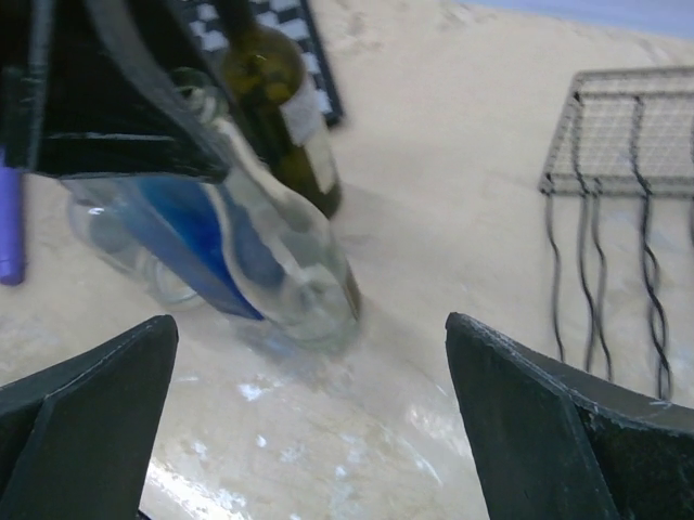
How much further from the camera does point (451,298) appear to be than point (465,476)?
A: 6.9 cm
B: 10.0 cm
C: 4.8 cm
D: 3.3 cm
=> A
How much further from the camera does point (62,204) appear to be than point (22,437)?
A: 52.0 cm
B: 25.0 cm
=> A
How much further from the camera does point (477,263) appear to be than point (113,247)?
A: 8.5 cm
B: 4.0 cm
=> A
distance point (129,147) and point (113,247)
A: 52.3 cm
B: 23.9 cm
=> B
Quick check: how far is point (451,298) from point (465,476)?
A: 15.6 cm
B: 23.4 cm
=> A
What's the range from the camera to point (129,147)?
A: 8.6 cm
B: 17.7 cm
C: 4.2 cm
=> B
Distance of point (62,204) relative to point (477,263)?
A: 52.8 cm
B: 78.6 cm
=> A
